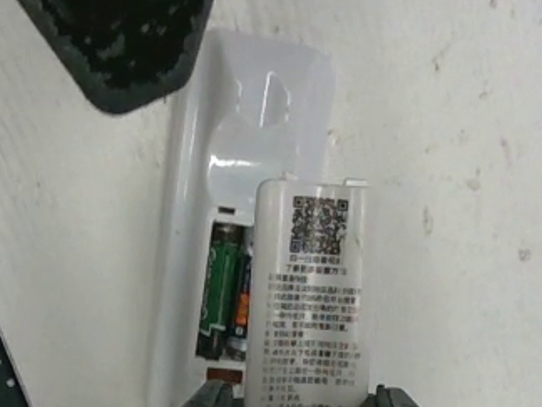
Planning a pinch grasp on the QR-code label @ (318, 213): how wide is it? 1.0 centimetres
Find the distance between the QR-code label @ (318, 213) and the white labelled battery cover @ (308, 359). 2.7 centimetres
Say the depth of the white labelled battery cover @ (308, 359). 13.6 centimetres
From the camera, how far is the QR-code label @ (318, 213)? 13.6 centimetres
